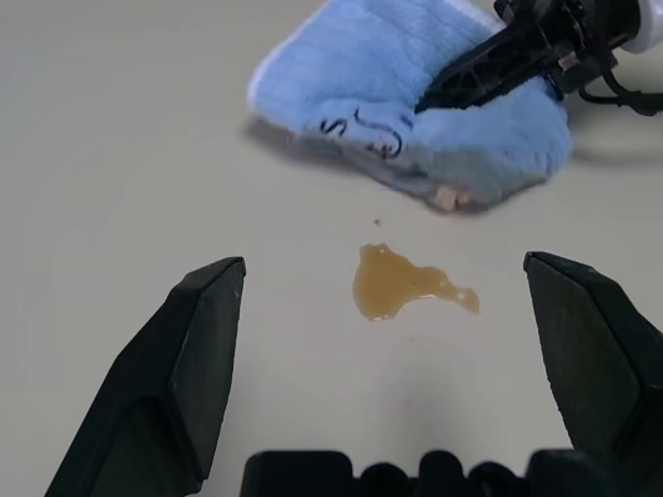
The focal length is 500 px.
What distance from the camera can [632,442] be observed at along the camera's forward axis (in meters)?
0.079

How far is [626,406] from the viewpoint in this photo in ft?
0.256

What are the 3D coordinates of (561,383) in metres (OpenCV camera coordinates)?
(0.049, 0.029, 0.102)

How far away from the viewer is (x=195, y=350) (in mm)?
90

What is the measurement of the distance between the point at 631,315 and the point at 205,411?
8.0 cm

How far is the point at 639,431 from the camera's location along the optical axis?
3.05 inches

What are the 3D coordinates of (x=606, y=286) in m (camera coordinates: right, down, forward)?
(0.055, 0.008, 0.096)

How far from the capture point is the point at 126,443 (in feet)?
0.236

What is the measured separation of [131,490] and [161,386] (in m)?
0.015

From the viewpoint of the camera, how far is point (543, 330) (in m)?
0.112

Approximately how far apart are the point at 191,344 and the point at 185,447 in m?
0.017

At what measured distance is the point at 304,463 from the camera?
0.197ft

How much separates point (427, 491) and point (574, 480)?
0.017 m

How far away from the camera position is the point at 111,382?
7.7 cm

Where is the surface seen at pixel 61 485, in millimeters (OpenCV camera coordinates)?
(-34, 30, 63)

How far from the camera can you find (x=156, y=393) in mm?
76
